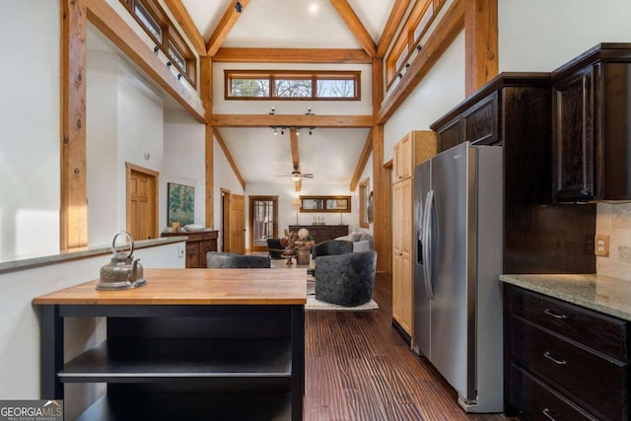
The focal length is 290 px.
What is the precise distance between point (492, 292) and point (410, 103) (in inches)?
142

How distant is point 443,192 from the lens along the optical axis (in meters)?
2.18

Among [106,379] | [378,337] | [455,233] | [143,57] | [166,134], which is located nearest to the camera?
[106,379]

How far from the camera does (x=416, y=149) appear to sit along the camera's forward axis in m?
2.82

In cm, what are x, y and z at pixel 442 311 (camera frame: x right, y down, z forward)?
(94, 74, 217)

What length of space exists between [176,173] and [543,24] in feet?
19.6

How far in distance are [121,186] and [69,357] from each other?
2970 millimetres

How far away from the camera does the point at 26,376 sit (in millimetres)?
1267

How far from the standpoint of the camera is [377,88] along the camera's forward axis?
644cm

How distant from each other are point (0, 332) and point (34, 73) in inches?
80.8

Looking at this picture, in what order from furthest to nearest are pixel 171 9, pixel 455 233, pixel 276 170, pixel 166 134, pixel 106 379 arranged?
pixel 276 170 → pixel 166 134 → pixel 171 9 → pixel 455 233 → pixel 106 379

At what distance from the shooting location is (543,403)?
1562 mm

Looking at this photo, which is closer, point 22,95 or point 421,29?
point 22,95

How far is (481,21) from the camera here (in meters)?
2.62

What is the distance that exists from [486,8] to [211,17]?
16.6 feet

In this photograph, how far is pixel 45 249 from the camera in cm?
229

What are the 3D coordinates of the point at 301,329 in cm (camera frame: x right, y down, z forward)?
(-7, 55, 136)

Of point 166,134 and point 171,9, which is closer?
point 171,9

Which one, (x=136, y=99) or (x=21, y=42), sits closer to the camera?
(x=21, y=42)

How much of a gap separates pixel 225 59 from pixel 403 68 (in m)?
3.92

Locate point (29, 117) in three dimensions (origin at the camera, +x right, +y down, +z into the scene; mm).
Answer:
(-2156, -698, 2215)

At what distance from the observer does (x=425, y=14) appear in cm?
410

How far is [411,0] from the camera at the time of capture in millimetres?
4492
